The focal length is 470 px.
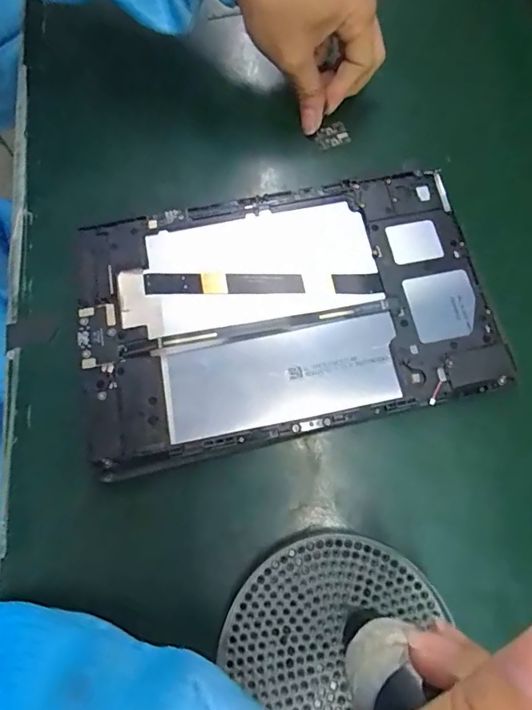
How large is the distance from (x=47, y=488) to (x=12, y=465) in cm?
2.4

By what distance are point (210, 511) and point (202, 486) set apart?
0.01m

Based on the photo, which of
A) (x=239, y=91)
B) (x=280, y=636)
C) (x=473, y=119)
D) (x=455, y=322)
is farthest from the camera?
(x=473, y=119)

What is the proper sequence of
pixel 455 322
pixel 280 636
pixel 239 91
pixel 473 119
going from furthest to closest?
pixel 473 119 > pixel 239 91 > pixel 455 322 > pixel 280 636

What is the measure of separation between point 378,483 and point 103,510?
157mm

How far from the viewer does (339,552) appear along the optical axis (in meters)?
0.25

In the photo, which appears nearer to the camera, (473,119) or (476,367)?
(476,367)

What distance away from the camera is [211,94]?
36.3 centimetres

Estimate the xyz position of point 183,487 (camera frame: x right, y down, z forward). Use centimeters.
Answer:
(-4.6, 7.4, 27.3)

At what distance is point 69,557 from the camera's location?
0.27m

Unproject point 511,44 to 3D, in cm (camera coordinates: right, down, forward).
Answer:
(26.1, -33.0, 46.2)

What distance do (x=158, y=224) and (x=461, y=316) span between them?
19.3 cm

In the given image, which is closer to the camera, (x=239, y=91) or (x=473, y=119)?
(x=239, y=91)

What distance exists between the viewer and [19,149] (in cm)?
32.9

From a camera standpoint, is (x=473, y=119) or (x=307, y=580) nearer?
(x=307, y=580)

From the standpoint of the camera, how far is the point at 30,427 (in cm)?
27.8

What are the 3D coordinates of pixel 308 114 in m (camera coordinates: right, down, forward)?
(0.030, -0.168, 0.313)

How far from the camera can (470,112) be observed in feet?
2.00

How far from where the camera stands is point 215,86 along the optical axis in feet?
1.19

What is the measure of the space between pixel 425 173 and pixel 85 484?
0.28 metres

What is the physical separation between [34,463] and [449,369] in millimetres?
242

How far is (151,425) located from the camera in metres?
0.26

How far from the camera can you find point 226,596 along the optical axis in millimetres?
251
